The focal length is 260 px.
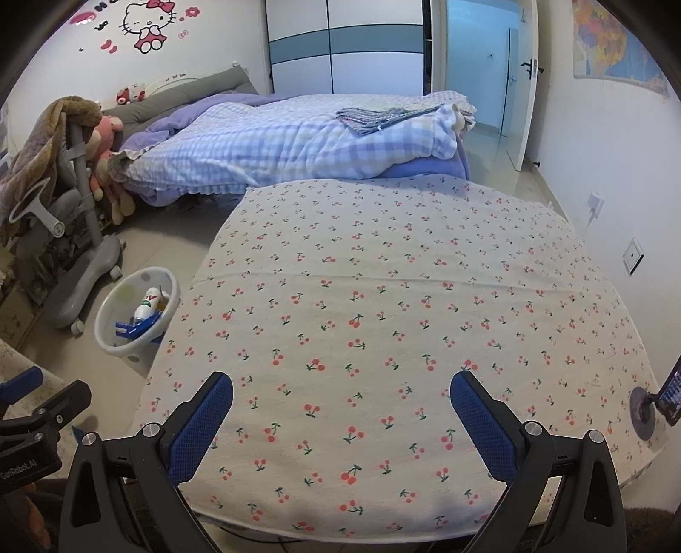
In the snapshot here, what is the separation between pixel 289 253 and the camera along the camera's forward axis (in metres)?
0.364

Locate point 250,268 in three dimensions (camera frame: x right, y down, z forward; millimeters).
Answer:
(-128, -44, 348)

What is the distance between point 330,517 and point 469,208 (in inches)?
20.26

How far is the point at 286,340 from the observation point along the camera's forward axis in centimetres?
26.7

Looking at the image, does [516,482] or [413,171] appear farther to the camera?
[413,171]

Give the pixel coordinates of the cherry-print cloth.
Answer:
(396, 297)

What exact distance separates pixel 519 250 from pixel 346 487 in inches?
16.43

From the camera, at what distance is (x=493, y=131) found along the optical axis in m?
2.708

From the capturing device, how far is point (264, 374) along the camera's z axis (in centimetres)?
24.1

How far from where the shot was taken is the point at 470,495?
0.149 metres

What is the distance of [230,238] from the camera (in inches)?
16.50

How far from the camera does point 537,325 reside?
262 mm

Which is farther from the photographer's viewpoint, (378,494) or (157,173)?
(157,173)

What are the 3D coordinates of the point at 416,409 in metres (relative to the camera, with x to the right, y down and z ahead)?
(0.065, 0.096, 0.210)

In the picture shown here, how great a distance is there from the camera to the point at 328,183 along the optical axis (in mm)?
517

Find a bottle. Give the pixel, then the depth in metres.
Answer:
(147, 307), 0.363 metres

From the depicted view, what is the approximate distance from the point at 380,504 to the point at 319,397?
109 millimetres

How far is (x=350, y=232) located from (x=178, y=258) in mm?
853

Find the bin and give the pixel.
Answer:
[111, 315]

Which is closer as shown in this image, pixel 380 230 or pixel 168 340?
pixel 168 340
